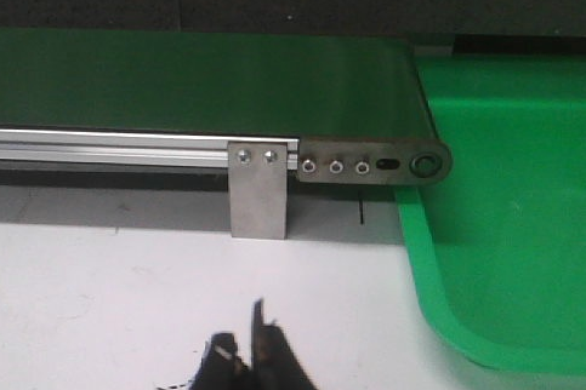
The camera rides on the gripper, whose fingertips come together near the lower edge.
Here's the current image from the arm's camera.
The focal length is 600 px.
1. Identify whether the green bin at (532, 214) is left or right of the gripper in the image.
right
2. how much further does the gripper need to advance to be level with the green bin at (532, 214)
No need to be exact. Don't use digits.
two hundred fifty-eight millimetres
